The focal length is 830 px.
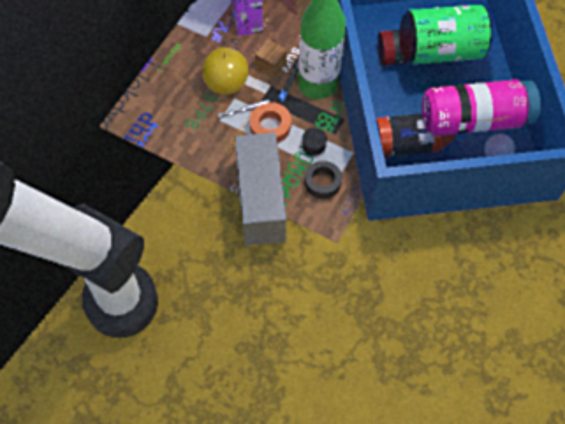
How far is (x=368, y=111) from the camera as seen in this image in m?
1.067

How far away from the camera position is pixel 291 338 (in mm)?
1055

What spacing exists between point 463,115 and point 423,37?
0.129 meters

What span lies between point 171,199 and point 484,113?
431 millimetres

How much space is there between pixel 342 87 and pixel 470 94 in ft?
0.694

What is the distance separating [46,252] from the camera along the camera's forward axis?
763 millimetres

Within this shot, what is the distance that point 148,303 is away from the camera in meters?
1.036

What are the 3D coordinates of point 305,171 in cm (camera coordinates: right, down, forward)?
(3.2, -5.7, 116.4)

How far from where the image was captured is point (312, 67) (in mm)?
1155

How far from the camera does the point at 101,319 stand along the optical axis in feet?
3.366

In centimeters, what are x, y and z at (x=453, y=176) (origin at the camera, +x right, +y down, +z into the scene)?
(21.2, -4.4, 104.8)

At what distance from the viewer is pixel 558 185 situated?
1109 millimetres

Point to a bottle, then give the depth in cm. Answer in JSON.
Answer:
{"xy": [410, 136], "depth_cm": 112.9}

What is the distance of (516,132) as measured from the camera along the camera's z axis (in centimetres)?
119.3
